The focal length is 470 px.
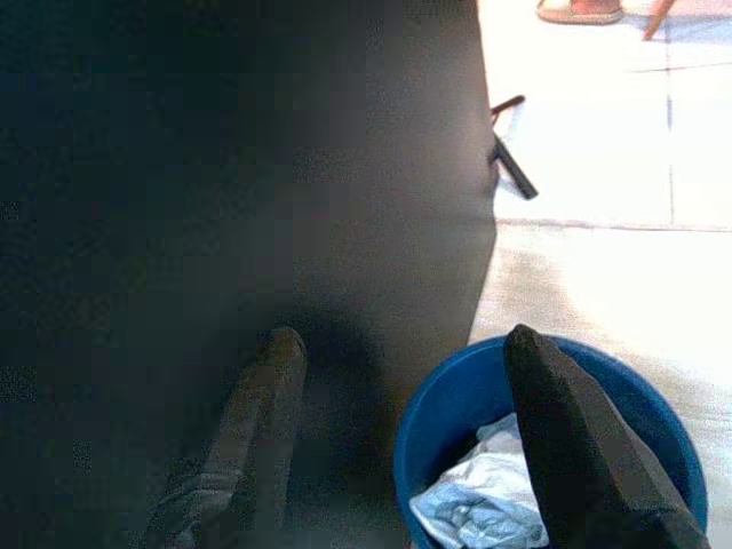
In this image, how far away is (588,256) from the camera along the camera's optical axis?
2.736 feet

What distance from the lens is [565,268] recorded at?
831 mm

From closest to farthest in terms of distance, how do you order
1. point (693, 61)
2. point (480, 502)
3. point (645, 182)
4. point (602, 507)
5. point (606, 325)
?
point (602, 507), point (480, 502), point (606, 325), point (645, 182), point (693, 61)

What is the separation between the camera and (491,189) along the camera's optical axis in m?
0.912

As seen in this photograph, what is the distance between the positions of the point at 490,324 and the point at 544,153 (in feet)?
1.436

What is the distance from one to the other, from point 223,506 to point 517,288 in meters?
0.822

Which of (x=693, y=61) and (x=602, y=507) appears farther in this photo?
(x=693, y=61)

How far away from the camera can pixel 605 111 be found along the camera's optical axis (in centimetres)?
103.6

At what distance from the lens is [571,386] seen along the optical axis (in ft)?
0.265

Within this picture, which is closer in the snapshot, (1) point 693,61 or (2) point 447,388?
(2) point 447,388

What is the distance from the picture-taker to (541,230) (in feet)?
2.931

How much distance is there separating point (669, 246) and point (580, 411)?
2.892 feet

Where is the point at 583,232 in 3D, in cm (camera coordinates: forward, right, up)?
(86.5, 39.9, 7.5)

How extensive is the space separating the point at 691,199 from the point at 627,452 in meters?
0.968

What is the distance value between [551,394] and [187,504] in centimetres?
6.1

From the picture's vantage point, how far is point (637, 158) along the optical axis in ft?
3.064

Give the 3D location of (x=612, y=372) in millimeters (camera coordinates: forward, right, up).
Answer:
(475, 249, -102)

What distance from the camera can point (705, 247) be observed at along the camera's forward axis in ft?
2.584

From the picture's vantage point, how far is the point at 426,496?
18.41 inches

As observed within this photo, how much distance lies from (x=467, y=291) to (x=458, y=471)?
1.132 ft

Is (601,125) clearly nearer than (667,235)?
No

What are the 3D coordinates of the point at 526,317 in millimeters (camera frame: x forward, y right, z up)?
(796, 269, -76)

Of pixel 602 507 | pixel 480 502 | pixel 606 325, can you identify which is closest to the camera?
pixel 602 507
